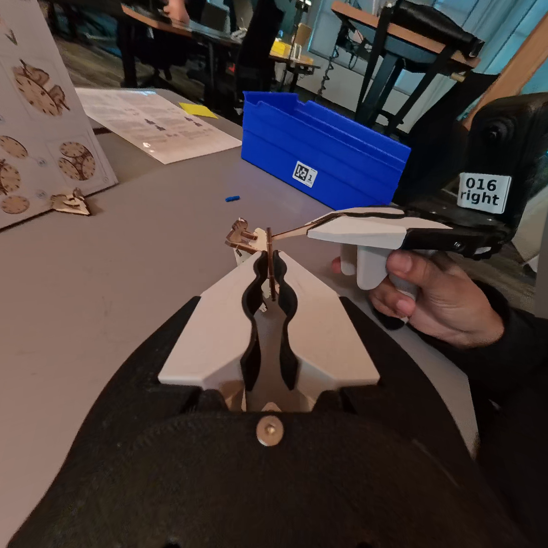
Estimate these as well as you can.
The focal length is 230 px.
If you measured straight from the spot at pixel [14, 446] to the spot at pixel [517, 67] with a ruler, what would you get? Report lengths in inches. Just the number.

118.5

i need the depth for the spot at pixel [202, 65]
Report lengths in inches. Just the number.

97.9

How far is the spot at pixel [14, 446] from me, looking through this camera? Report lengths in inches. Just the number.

4.7

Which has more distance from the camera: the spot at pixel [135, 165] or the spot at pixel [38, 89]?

spot at pixel [135, 165]

